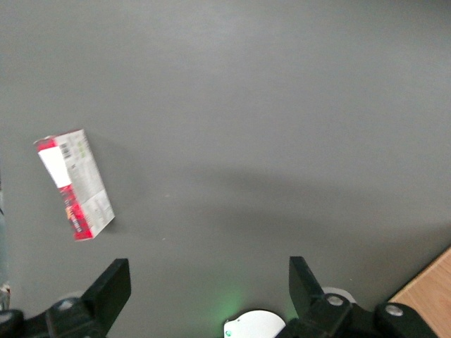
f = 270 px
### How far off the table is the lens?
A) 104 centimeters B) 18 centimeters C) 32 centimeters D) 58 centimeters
D)

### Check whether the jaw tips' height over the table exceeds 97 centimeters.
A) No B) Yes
A)

